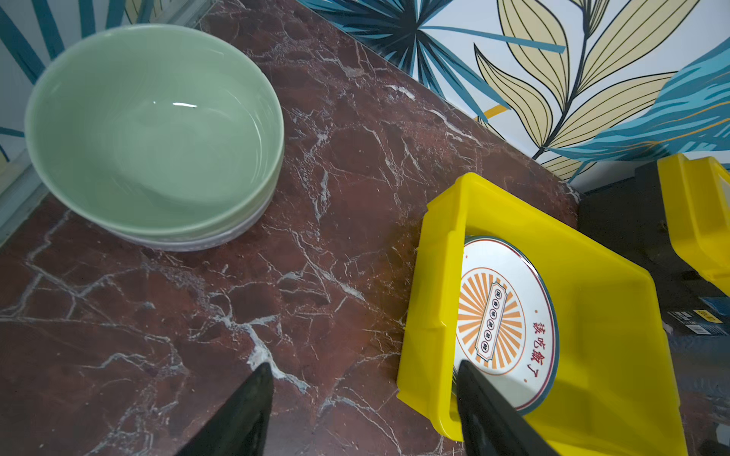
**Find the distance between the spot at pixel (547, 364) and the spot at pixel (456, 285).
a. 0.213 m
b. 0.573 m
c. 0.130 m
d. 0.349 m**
a.

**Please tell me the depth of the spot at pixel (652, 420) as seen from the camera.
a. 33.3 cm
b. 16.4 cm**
a.

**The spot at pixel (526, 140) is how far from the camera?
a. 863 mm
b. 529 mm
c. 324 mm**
b.

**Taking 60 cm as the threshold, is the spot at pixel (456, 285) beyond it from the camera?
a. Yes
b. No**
b.

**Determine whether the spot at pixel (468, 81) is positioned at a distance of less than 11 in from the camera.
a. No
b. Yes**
a.

